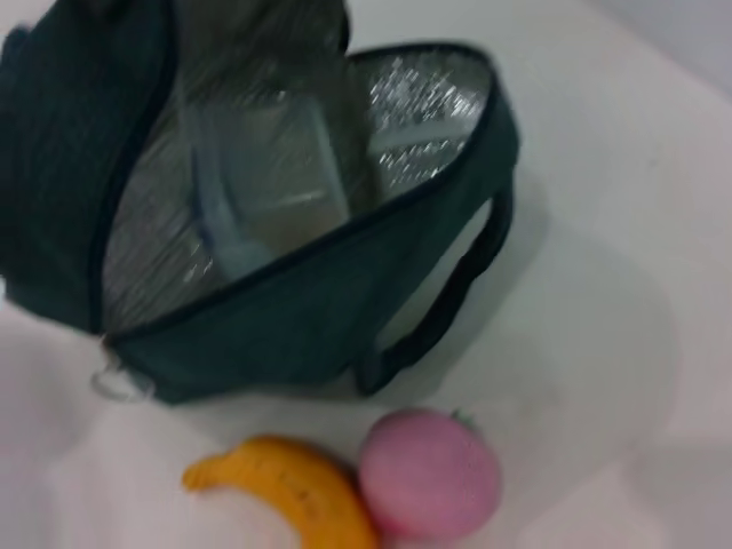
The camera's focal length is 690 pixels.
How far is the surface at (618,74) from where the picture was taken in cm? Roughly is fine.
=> Close to 48 centimeters.
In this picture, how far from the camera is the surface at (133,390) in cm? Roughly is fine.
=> Close to 41 centimeters.
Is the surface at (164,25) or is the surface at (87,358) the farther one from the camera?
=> The surface at (87,358) is the farther one.
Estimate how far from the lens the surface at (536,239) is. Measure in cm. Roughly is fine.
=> Close to 42 centimeters.
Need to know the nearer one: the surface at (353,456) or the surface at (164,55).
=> The closer one is the surface at (164,55).
